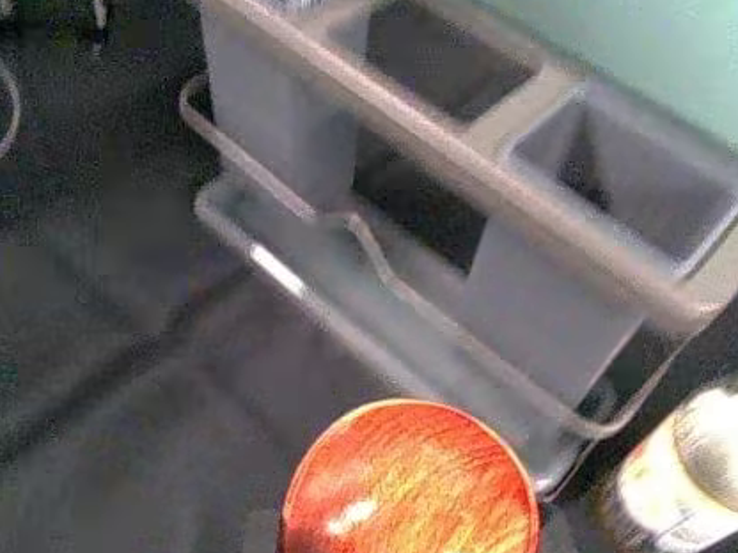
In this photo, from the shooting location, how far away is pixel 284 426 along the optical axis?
32.6cm

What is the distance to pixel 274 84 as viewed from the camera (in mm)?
272

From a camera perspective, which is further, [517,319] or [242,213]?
[242,213]

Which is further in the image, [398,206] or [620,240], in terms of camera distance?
[398,206]

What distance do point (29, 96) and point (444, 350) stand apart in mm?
300

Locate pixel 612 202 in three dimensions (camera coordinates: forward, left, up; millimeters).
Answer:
(244, -85, 26)

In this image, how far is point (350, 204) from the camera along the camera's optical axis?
15.05 inches

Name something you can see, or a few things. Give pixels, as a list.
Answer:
- bowl (410, 532)

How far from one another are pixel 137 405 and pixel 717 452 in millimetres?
243

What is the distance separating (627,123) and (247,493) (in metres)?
0.217

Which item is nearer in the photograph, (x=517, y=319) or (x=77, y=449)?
(x=517, y=319)

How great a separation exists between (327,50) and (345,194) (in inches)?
6.32

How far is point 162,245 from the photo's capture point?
1.228 ft

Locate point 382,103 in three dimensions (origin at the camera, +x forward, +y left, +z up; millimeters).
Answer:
(220, -4, 54)

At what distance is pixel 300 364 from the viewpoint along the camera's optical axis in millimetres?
343

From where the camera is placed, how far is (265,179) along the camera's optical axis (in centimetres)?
30.4

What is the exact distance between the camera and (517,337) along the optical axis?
260 millimetres

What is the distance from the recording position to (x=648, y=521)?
0.878ft
